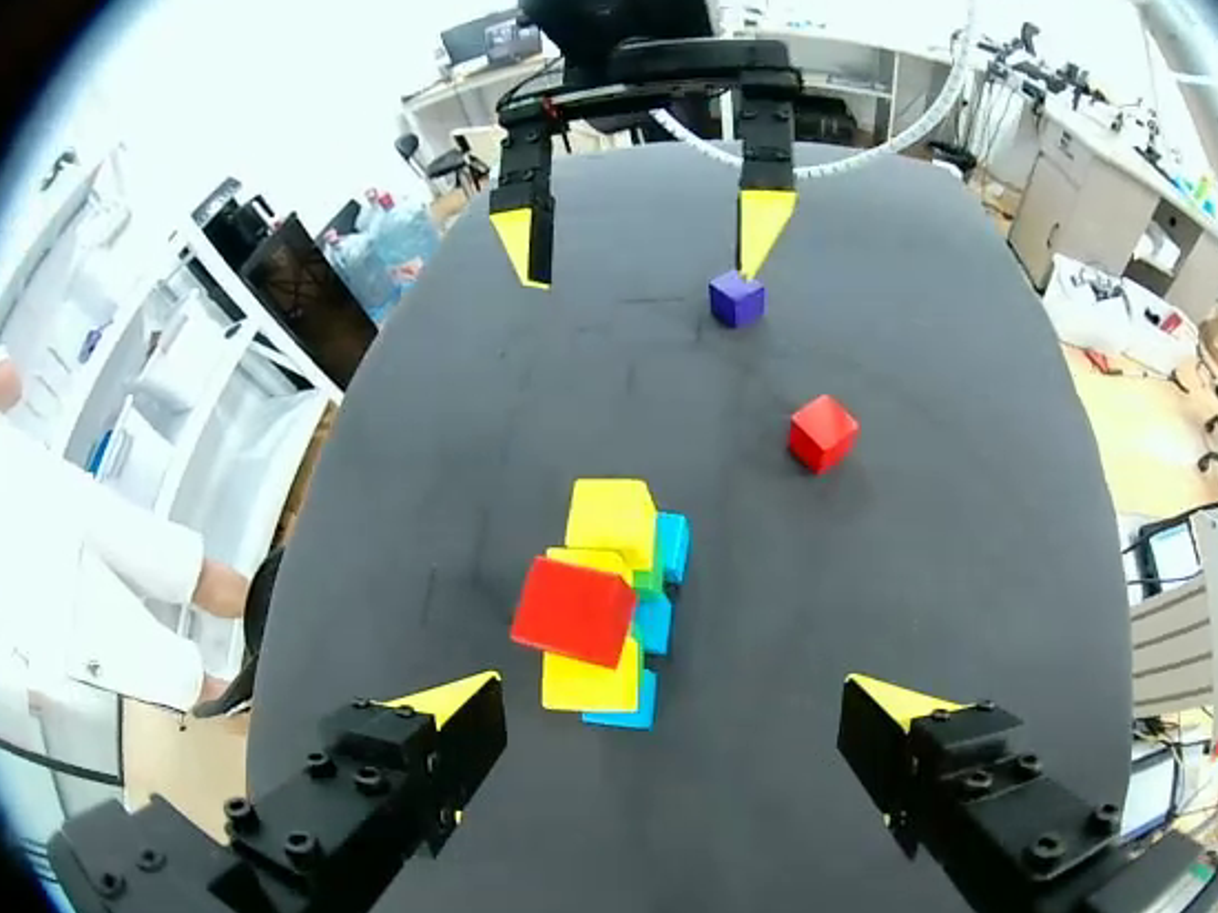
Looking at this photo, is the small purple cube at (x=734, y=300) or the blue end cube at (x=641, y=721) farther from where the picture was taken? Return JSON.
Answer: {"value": "small purple cube"}
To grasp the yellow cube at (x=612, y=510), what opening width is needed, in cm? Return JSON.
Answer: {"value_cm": 3.5}
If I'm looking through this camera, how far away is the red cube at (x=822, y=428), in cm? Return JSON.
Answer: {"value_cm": 26.0}
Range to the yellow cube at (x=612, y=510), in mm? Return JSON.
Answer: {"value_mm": 190}
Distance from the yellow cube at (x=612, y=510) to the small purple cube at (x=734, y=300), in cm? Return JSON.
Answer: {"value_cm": 20.7}
